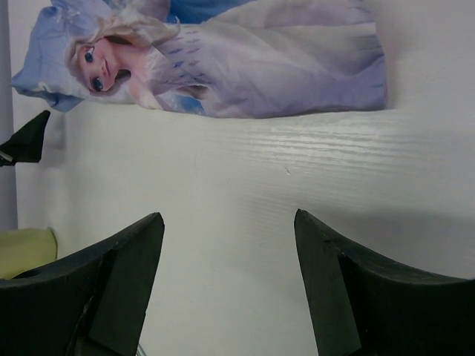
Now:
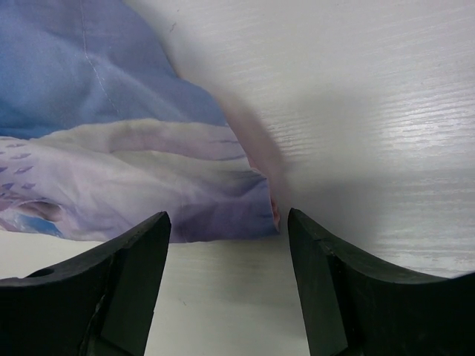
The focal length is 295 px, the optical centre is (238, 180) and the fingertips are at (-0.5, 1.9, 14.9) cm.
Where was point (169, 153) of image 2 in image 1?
[311, 25]
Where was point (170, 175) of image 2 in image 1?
[302, 55]
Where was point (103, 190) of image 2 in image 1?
[248, 66]
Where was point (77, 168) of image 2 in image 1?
[231, 51]
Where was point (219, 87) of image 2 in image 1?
out of view
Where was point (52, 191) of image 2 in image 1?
[210, 67]
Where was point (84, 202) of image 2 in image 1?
[231, 76]
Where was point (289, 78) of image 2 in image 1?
out of view
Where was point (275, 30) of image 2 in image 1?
out of view
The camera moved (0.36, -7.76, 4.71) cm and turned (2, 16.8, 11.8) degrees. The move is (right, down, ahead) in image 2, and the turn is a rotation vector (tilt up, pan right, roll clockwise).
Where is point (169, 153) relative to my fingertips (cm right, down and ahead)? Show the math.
Match in image 1: (311, 25)
Lens distortion: small
Without the rotation = (311, 25) rotated by (-2, -16.8, -11.8) degrees = (192, 37)
Shift in y = 37 − 153 = -116 px
Pixels from centre = 37 − 180 = -143 px
Depth = (focal length × move down − pixels from centre × move ahead) ÷ shift = (295 × (-7.76) − (-143) × 4.71) ÷ (-116) = (-2289.2 − (-673.53)) ÷ (-116) = -1615.67 ÷ (-116) = 13.9 cm
Right of the camera = (x − centre x) × depth ÷ focal length = (169 − 238) × 13.9 ÷ 295 = -3.3 cm
Down from the camera = (y − centre y) × depth ÷ focal length = (153 − 180) × 13.9 ÷ 295 = -1.3 cm
From the fingertips = (right, down, depth) − fingertips = (-3.3, -1.3, 13.9) − (-0.5, 1.9, 14.9) = (-2.8, -3.2, -1.0) cm
Between the fingers? no
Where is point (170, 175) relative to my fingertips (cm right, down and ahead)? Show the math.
Match in image 1: (302, 55)
Lens distortion: small
Without the rotation = (302, 55) rotated by (-2, -16.8, -11.8) degrees = (190, 66)
Shift in y = 66 − 175 = -109 px
Pixels from centre = 66 − 180 = -114 px
Depth = (focal length × move down − pixels from centre × move ahead) ÷ shift = (295 × (-7.76) − (-114) × 4.71) ÷ (-109) = (-2289.2 − (-536.94)) ÷ (-109) = -1752.26 ÷ (-109) = 16.1 cm
Right of the camera = (x − centre x) × depth ÷ focal length = (170 − 238) × 16.1 ÷ 295 = -3.7 cm
Down from the camera = (y − centre y) × depth ÷ focal length = (175 − 180) × 16.1 ÷ 295 = -0.3 cm
From the fingertips = (right, down, depth) − fingertips = (-3.7, -0.3, 16.1) − (-0.5, 1.9, 14.9) = (-3.2, -2.2, 1.2) cm
Between the fingers? no
